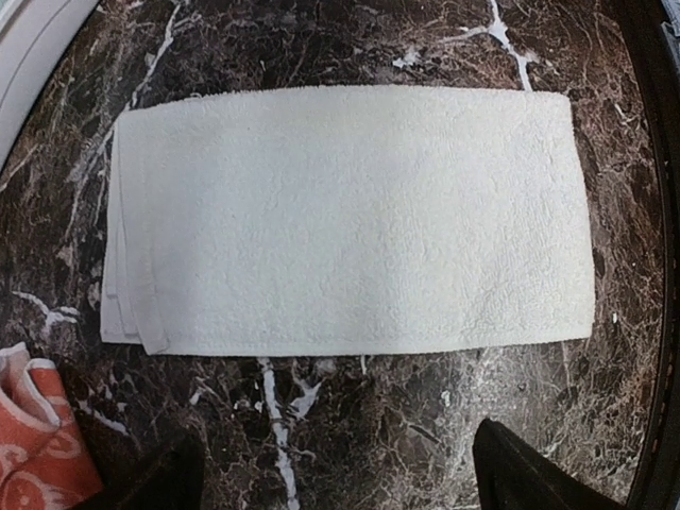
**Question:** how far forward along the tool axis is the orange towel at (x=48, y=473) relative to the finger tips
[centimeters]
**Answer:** about 1.2 cm

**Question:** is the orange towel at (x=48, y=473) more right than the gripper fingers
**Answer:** nope

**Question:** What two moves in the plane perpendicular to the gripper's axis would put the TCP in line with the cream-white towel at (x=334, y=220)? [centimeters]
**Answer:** 0.2 cm left / 3.7 cm up

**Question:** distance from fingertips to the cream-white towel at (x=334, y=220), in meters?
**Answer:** about 0.095 m

